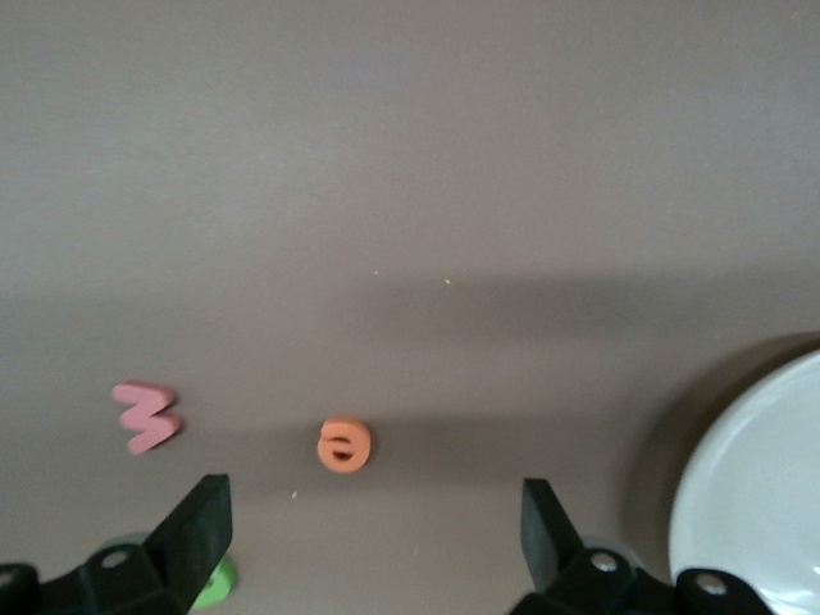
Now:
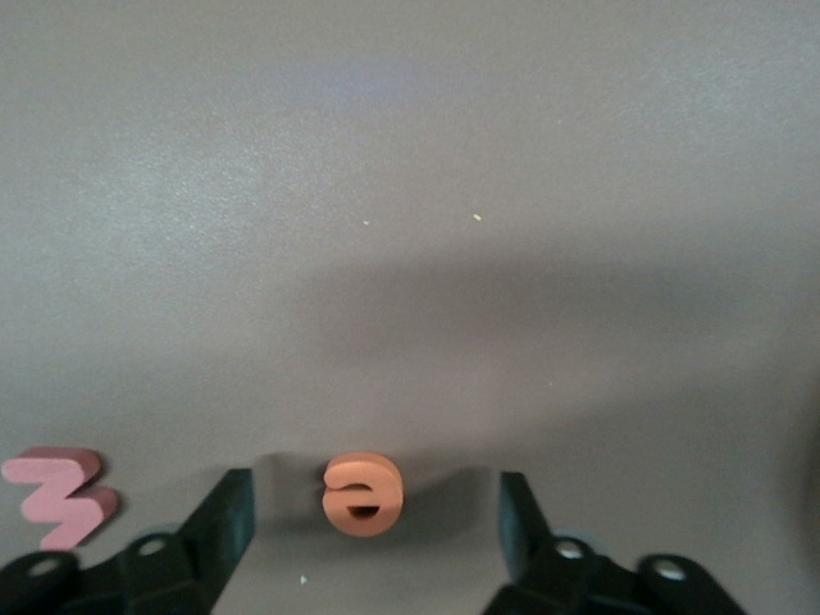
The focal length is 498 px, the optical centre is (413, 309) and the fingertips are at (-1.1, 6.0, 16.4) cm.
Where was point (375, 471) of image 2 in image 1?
[354, 431]
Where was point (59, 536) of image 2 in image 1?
[141, 440]
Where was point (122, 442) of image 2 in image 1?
[191, 385]
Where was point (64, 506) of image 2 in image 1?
[148, 421]
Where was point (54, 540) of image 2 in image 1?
[137, 442]
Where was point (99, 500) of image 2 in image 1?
[171, 421]
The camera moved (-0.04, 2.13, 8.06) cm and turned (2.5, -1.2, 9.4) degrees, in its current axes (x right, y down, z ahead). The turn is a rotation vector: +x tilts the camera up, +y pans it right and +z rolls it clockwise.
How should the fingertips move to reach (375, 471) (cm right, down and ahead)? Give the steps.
In image 1: (354, 431)
Lens distortion: small, but the parallax is too slight for a reliable depth
Depth ≈ 15.5 cm
Right of the camera = (x - centre x) * depth / focal length = (375 - 413) * 15.5 / 498 = -1.2 cm
Down from the camera = (y - centre y) * depth / focal length = (471 - 309) * 15.5 / 498 = 5.0 cm
From the fingertips = (right, down, depth) - fingertips = (-1.2, 5.0, 15.5) - (-1.1, 6.0, 16.4) = (-0.1, -1.0, -0.9) cm
Would the fingertips close on that exact spot? yes
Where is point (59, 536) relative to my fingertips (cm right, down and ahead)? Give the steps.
In image 1: (141, 440)
Lens distortion: small
Without the rotation = (141, 440) rotated by (-2.5, 1.2, -9.4) degrees = (177, 504)
Parallax in x = 177 - 59 = 118 px
Pixels from centre = 177 - 413 = -236 px
Depth = (focal length * move right - pixels from centre * move ahead) / parallax = (498 * (-0.04) - (-236) * 8.06) / 118 = (-19.92 - (-1902.16)) / 118 = 1882.24 / 118 = 16.0 cm
Right of the camera = (x - centre x) * depth / focal length = (59 - 413) * 16.0 / 498 = -11.4 cm
Down from the camera = (y - centre y) * depth / focal length = (536 - 309) * 16.0 / 498 = 7.3 cm
From the fingertips = (right, down, depth) - fingertips = (-11.4, 7.3, 16.0) - (-1.1, 6.0, 16.4) = (-10.3, 1.3, -0.4) cm
Would the fingertips close on that exact spot? no
